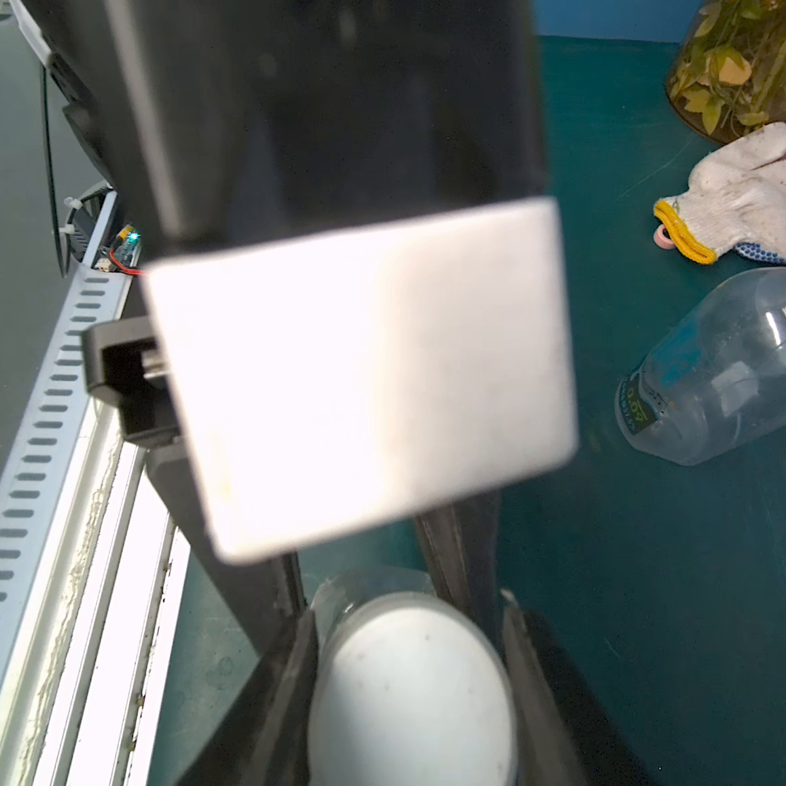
[request] To pan the camera from the round white plastic cap seen at (411, 711) toward the bottle seen at (764, 354), which way should it not turn, left or right?
[reply] Left
[request] To bring the round white plastic cap seen at (411, 711) horizontally closer to the bottle seen at (764, 354), is moving it rightward in the image the wrong way?
[reply] No
[request] Suppose one were moved onto the camera's line of sight to the other, both keeping their distances. Which of the bottle seen at (764, 354) or the round white plastic cap seen at (411, 711) would be blocked?
[reply] The bottle
